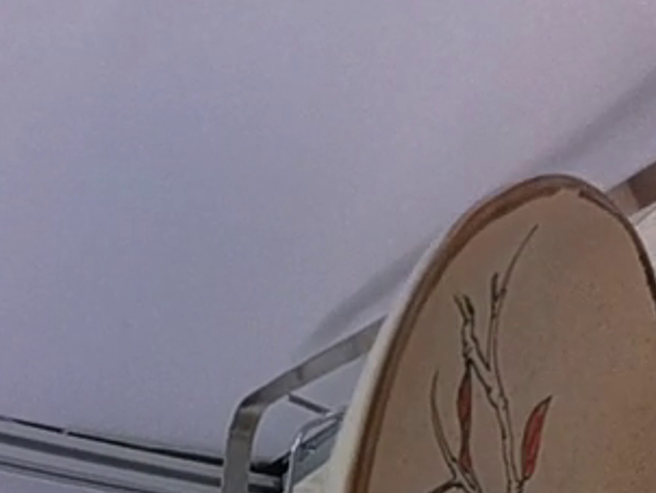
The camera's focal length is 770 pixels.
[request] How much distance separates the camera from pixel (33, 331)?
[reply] Somewhere near 17.2 inches.
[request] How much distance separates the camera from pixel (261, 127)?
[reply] Somewhere near 12.5 inches.
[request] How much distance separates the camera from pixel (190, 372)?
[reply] Somewhere near 18.9 inches.
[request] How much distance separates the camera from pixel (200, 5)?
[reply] Somewhere near 10.6 inches.
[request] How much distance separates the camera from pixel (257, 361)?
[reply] Somewhere near 18.5 inches.
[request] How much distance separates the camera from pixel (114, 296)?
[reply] Somewhere near 16.2 inches.
